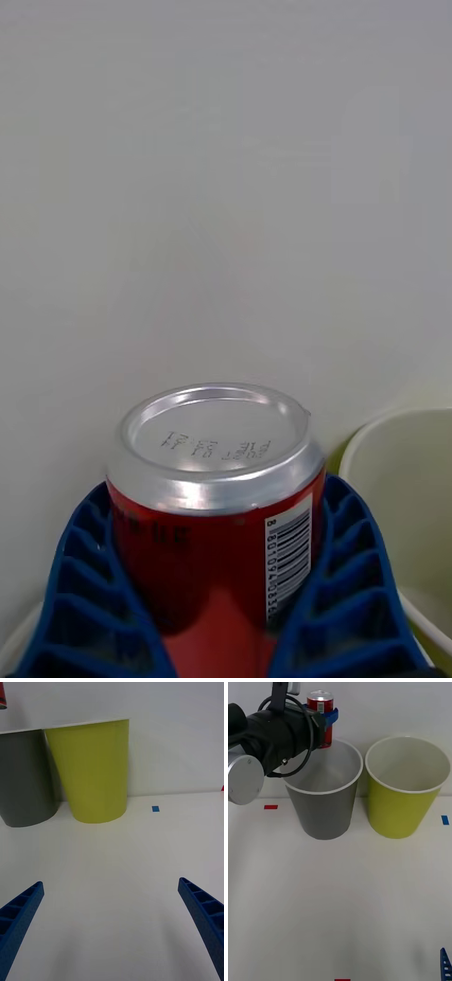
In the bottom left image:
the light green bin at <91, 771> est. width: 16.9 centimetres.
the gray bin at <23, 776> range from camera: 45.6 centimetres.
